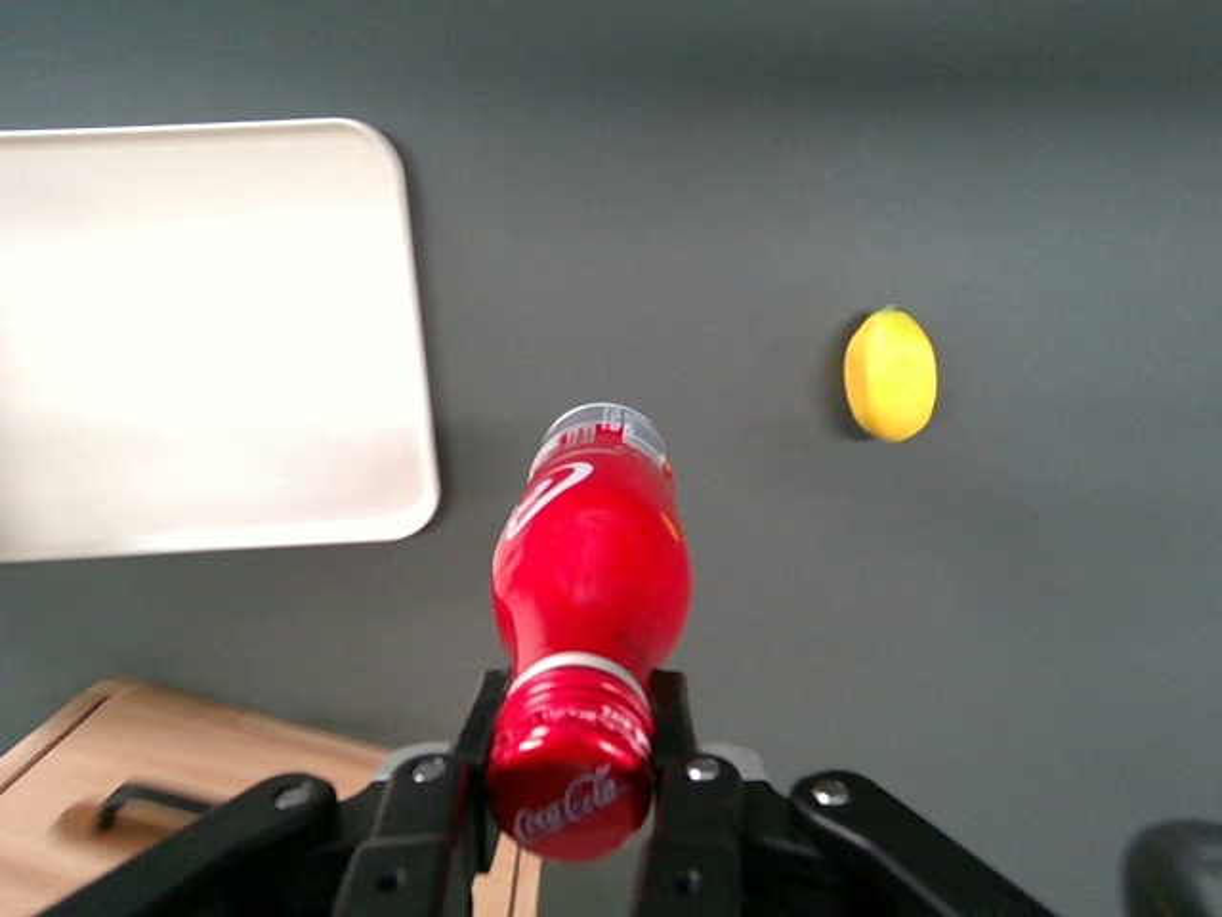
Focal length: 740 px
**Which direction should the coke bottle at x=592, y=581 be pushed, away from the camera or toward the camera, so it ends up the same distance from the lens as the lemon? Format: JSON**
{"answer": "away from the camera"}

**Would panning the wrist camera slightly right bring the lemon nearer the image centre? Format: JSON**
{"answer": "yes"}

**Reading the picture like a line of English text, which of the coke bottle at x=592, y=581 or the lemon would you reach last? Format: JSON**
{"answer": "the lemon"}

